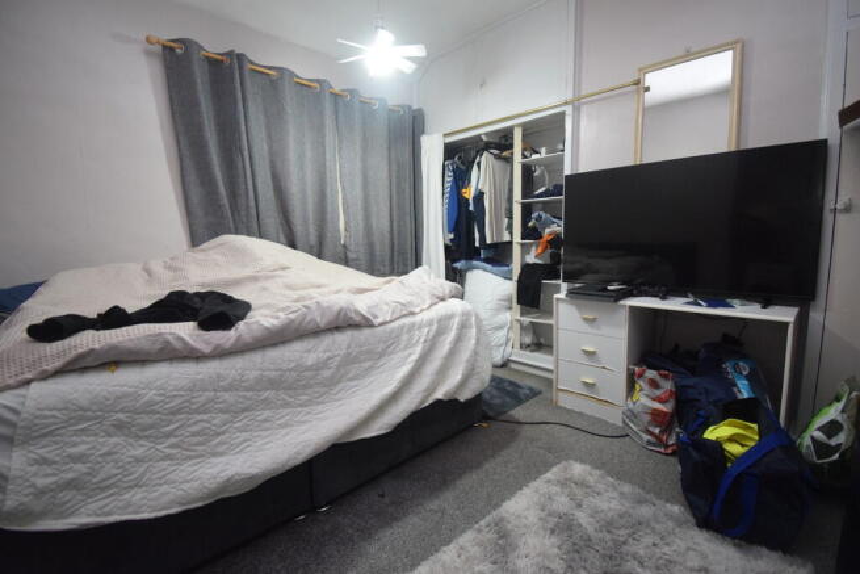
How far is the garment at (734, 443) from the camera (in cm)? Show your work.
Opposite edges: (702, 436), (759, 438)
True size ≈ 22.9 cm
Size in the image = √((759 - 702)² + (438 - 436)²) = 57 px
Focal length ≈ 360 px
Depth = focal length × true size / size in the image = 360 × 22.9 / 57 = 144.6 cm
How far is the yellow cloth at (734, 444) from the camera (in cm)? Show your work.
Opposite edges: (702, 436), (759, 438)
True size ≈ 22.9 cm
Size in the image = √((759 - 702)² + (438 - 436)²) = 57 px
Depth = focal length × true size / size in the image = 360 × 22.9 / 57 = 144.6 cm
